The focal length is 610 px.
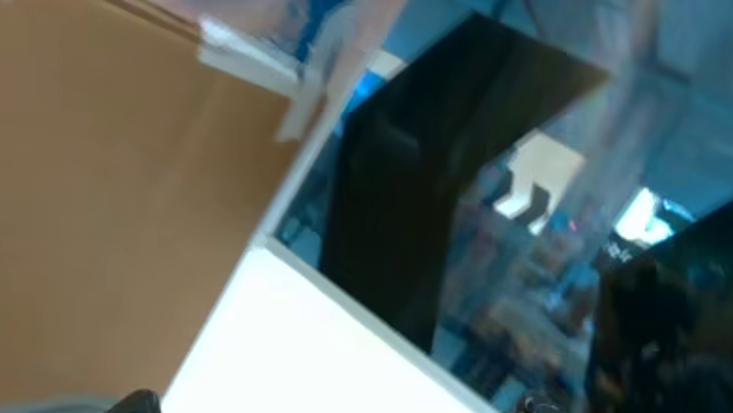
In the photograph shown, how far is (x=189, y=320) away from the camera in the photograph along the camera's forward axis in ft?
2.86

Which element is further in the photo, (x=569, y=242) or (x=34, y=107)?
(x=569, y=242)

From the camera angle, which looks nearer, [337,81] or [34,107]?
[34,107]

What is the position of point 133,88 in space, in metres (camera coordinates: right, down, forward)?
(-0.226, -0.114, 0.576)

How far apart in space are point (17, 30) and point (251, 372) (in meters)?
0.58

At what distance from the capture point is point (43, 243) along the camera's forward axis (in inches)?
23.19

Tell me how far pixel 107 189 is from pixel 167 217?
10.8 cm

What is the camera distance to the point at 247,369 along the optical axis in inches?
34.87

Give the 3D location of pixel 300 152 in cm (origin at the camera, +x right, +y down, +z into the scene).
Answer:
(-9.7, -7.7, 86.8)

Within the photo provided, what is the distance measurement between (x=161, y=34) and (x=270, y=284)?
1.419 ft

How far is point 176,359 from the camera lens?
899 millimetres

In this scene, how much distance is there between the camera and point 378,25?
2.789 ft

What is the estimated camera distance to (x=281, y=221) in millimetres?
924

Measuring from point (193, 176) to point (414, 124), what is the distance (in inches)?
12.62

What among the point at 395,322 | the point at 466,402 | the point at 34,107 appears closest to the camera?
the point at 34,107

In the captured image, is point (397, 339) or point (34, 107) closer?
point (34, 107)

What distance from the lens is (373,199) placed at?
2.870ft

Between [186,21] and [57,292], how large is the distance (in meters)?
0.32

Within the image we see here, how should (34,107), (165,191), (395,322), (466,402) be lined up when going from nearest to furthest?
(34,107) → (165,191) → (466,402) → (395,322)

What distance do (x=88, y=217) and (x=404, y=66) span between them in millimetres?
483

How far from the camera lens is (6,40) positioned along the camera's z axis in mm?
454

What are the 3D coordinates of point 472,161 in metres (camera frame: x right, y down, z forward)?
(0.140, -0.060, 0.825)

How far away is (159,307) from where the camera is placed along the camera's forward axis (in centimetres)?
80.0
